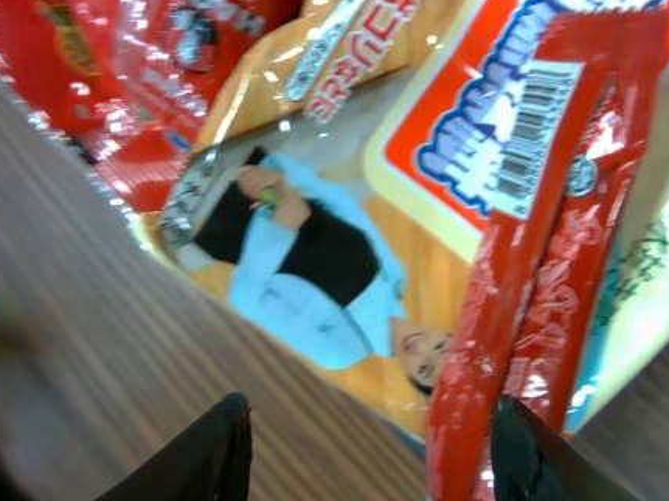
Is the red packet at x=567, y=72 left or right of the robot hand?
Right.
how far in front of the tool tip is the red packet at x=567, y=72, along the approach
Roughly 3.3 cm.
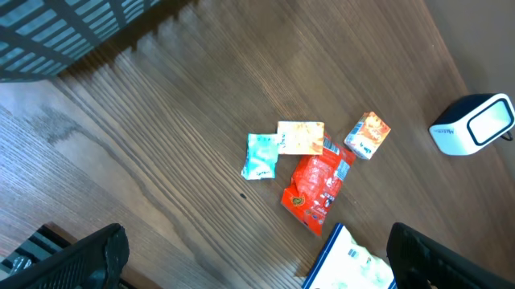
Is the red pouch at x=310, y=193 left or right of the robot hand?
Right.
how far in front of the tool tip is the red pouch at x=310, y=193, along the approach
Roughly 28.1 cm.
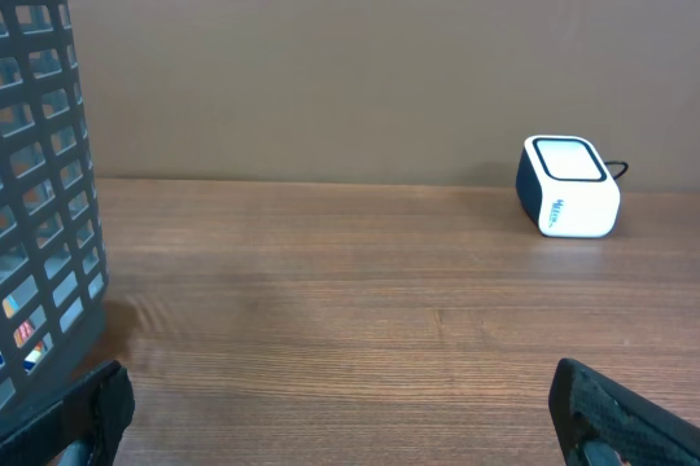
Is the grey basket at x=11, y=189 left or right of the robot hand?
Left.
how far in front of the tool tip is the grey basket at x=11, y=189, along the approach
Roughly 13.7 cm.
